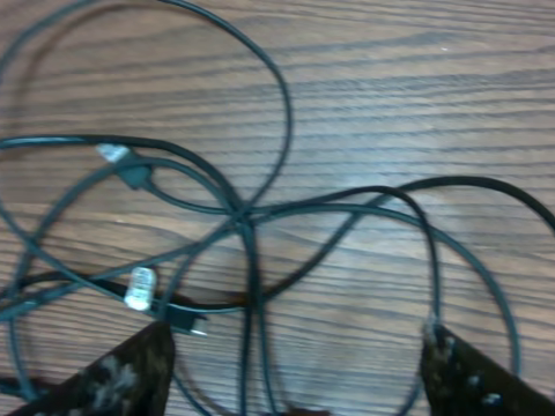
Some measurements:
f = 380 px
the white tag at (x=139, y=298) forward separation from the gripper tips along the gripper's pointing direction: 8.0 centimeters.
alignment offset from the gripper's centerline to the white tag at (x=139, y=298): 8.1 centimeters left and 5.2 centimeters down.
